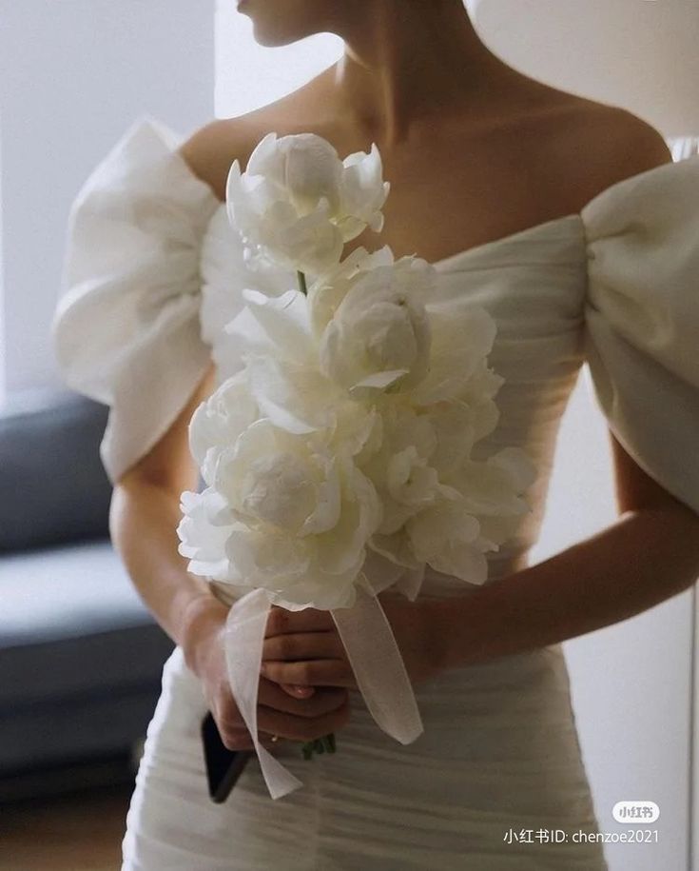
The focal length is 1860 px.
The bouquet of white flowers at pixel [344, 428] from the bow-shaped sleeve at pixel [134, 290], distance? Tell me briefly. 49.1 centimetres or so.
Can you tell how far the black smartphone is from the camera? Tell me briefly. 135.6 centimetres, roughly.
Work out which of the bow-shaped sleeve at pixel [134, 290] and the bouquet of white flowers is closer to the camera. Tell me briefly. Looks like the bouquet of white flowers.
